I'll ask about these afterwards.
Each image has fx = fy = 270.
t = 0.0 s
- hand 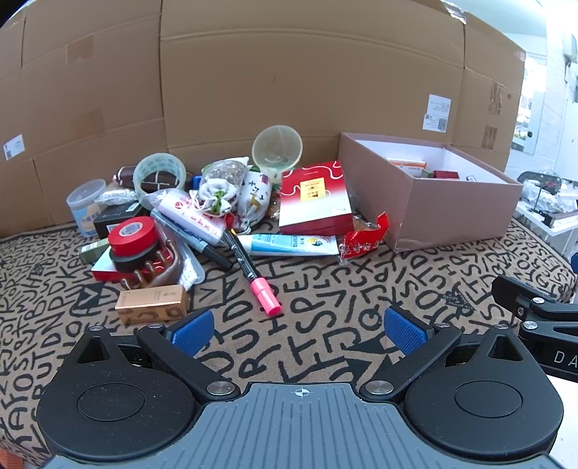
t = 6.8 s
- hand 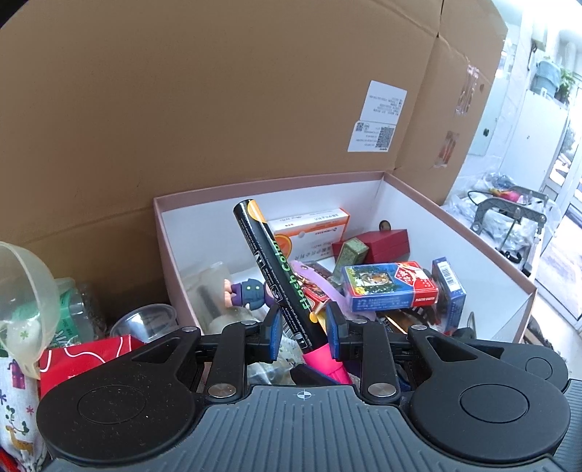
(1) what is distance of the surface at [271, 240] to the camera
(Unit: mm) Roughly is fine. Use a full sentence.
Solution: Measured from the camera, the surface at [271, 240] is 146 mm away.
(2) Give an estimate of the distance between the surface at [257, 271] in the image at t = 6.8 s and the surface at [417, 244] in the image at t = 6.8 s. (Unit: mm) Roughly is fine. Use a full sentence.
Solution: The real-world distance between the surface at [257, 271] in the image at t = 6.8 s and the surface at [417, 244] in the image at t = 6.8 s is approximately 214 mm.
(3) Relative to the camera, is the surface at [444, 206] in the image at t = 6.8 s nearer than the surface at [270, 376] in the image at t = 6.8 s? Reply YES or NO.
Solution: NO
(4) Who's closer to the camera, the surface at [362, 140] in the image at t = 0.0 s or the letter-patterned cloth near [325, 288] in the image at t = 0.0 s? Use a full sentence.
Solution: Out of the surface at [362, 140] in the image at t = 0.0 s and the letter-patterned cloth near [325, 288] in the image at t = 0.0 s, closest to the camera is the letter-patterned cloth near [325, 288] in the image at t = 0.0 s.
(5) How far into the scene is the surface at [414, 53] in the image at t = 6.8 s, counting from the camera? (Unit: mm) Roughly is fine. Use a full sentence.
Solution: The surface at [414, 53] in the image at t = 6.8 s sits 251 mm from the camera.
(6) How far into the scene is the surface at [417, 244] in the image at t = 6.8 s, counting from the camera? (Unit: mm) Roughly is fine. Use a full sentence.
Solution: Measured from the camera, the surface at [417, 244] in the image at t = 6.8 s is 346 mm away.
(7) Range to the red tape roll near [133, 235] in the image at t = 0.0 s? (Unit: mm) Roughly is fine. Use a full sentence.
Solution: The z-distance from the camera to the red tape roll near [133, 235] in the image at t = 0.0 s is 309 mm.
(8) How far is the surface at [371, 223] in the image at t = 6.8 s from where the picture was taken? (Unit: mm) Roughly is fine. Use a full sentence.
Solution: The surface at [371, 223] in the image at t = 6.8 s lies at roughly 406 mm from the camera.
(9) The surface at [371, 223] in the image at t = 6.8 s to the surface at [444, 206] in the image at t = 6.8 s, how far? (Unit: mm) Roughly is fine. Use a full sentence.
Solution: The direct distance between the surface at [371, 223] in the image at t = 6.8 s and the surface at [444, 206] in the image at t = 6.8 s works out to 333 mm.
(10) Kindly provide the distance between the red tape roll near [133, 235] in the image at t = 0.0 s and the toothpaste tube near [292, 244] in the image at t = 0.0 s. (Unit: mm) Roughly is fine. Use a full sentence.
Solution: In the real scene, the red tape roll near [133, 235] in the image at t = 0.0 s and the toothpaste tube near [292, 244] in the image at t = 0.0 s are separated by 217 mm, point to point.
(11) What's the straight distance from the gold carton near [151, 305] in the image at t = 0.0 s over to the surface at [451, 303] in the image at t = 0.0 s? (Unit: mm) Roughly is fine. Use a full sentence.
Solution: The vector from the gold carton near [151, 305] in the image at t = 0.0 s to the surface at [451, 303] in the image at t = 0.0 s has a length of 351 mm.
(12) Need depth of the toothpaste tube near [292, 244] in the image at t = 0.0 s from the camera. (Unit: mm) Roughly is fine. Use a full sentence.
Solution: The depth of the toothpaste tube near [292, 244] in the image at t = 0.0 s is 360 mm.
